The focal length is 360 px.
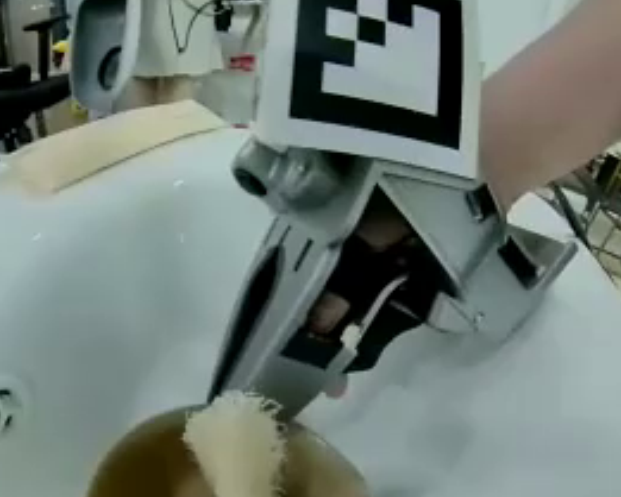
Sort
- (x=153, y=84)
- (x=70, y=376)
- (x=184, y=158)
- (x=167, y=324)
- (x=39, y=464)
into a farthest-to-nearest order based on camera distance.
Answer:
(x=153, y=84)
(x=184, y=158)
(x=167, y=324)
(x=70, y=376)
(x=39, y=464)

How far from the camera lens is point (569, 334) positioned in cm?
18.5

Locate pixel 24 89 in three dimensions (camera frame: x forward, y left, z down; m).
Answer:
(1.151, 1.073, -0.703)

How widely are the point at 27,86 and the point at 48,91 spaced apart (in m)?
0.121

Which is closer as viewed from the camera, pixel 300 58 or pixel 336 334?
pixel 300 58

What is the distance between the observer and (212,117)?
0.341m

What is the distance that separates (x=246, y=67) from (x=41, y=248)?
154.6 centimetres

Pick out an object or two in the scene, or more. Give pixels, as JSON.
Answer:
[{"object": "scrubber", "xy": [239, 441]}]

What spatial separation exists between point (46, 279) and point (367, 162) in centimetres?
14.6

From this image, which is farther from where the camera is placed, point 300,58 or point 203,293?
point 203,293

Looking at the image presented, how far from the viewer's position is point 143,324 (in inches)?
5.79

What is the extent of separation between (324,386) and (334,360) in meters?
0.012

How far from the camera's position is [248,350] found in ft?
0.451

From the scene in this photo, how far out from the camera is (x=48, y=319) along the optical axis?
0.128 meters

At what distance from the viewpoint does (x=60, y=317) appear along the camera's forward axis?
0.131m

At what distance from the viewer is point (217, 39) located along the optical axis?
138.7 centimetres

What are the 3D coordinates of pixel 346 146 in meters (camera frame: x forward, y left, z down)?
(0.103, -0.010, -0.029)

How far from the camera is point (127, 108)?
1.444 meters
